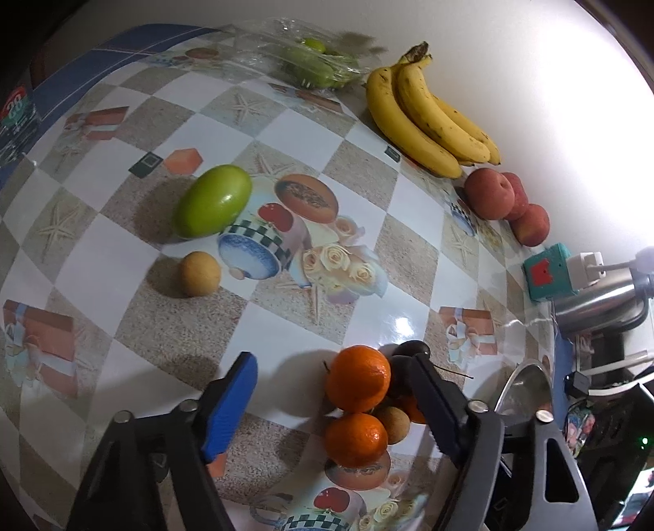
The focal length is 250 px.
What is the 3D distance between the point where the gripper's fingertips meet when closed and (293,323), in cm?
3.4

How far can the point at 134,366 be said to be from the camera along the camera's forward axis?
4.10 inches

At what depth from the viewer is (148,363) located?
0.109 m

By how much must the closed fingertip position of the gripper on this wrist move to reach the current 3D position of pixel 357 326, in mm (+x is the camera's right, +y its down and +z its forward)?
(18, -8, 39)

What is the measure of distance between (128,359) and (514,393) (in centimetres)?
37.8

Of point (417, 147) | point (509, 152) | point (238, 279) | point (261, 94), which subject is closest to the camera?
point (238, 279)

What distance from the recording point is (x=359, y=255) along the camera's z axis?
0.187m

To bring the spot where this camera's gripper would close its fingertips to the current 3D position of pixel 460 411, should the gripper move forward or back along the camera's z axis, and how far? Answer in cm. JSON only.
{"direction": "back", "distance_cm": 5.8}

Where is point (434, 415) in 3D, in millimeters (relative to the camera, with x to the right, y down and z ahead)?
(40, 49, 82)

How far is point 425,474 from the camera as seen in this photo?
155 mm

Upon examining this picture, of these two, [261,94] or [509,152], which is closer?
[261,94]

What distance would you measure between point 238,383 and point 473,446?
0.086 m

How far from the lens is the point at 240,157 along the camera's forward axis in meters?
0.168

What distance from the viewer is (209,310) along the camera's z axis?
0.133m

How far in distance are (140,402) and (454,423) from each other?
15.3 centimetres

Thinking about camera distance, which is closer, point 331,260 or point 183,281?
point 183,281

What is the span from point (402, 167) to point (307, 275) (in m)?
0.173

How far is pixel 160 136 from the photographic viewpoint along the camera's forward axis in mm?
143

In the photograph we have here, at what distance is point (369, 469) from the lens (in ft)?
0.462

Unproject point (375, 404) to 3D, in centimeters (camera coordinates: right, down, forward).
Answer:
(2.5, 6.6, 12.9)

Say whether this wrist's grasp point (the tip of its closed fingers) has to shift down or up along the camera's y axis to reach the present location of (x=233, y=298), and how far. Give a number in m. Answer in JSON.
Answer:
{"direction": "up", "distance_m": 0.028}

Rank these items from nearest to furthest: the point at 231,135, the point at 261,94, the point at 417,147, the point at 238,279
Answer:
the point at 238,279 → the point at 231,135 → the point at 261,94 → the point at 417,147

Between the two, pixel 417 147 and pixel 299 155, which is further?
pixel 417 147

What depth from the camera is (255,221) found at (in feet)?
0.527

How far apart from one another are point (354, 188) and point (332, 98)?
0.155m

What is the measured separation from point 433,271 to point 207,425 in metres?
0.210

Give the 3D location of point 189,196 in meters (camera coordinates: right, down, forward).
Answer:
(-0.078, -0.050, 0.115)
